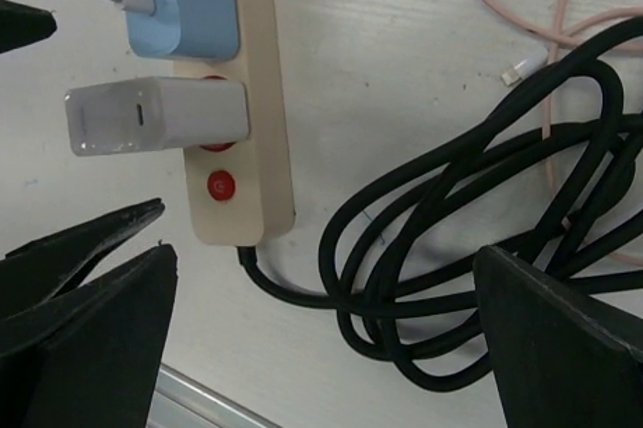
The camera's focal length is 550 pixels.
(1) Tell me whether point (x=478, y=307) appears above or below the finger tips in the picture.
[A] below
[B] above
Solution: A
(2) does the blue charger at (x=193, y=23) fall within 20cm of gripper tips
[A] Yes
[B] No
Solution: A
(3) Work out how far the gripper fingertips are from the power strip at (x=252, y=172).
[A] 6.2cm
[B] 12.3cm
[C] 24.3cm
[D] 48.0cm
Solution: B
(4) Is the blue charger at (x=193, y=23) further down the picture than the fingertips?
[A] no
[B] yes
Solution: A
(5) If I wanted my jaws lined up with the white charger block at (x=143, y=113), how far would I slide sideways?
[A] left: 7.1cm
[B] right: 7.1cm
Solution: A
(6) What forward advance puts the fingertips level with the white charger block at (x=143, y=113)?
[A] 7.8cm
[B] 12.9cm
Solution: A
